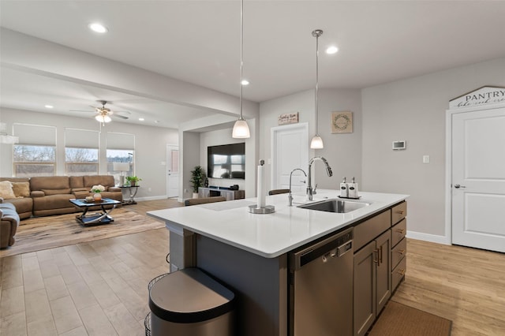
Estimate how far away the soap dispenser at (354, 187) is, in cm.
243.2
